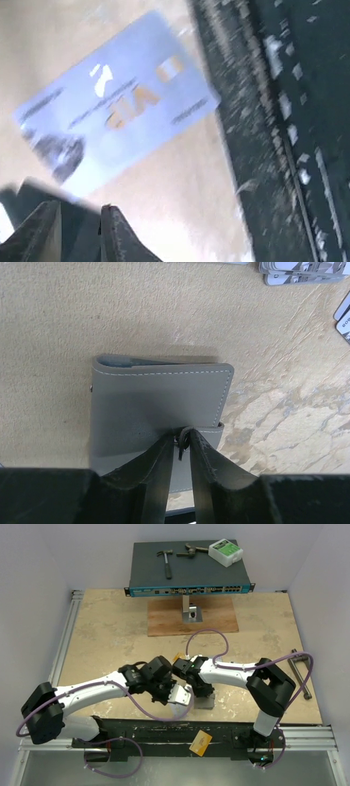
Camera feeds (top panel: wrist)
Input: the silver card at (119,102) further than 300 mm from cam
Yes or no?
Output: no
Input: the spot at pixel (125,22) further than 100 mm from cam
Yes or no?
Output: yes
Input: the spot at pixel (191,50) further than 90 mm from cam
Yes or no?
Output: yes
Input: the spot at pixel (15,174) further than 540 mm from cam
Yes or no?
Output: no
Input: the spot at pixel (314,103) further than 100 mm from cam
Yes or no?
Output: yes
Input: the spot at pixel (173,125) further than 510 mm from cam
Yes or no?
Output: no
